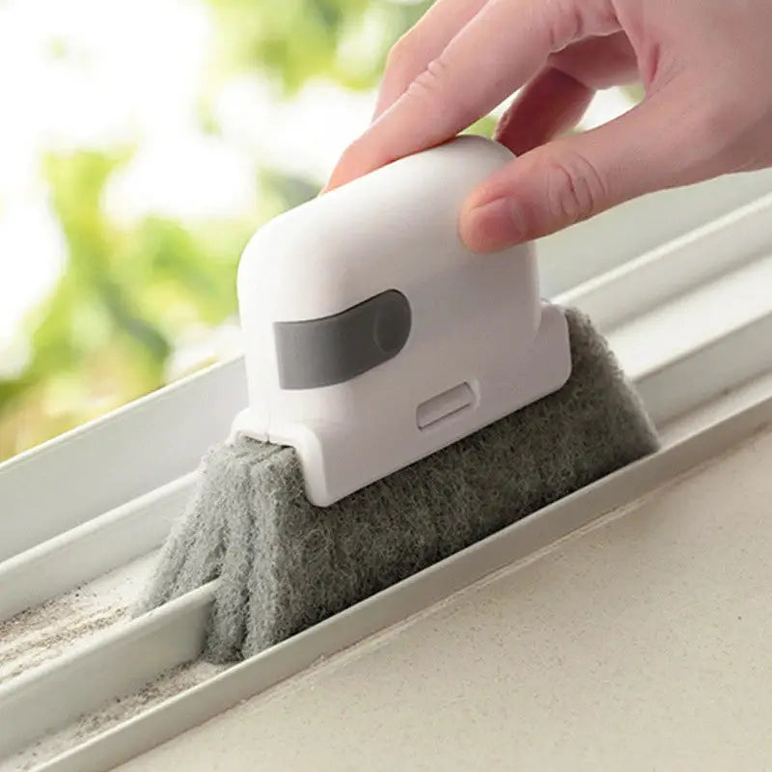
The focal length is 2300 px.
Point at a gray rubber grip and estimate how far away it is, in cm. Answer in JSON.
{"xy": [342, 342], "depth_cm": 41.9}
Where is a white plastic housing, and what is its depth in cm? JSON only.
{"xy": [448, 330], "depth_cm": 43.6}
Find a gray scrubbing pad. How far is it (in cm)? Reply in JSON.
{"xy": [386, 514], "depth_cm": 43.2}
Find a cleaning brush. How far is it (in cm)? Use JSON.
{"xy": [388, 407], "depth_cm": 42.9}
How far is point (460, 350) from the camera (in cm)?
43.9
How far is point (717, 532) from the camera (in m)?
0.453
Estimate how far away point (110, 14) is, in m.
0.470
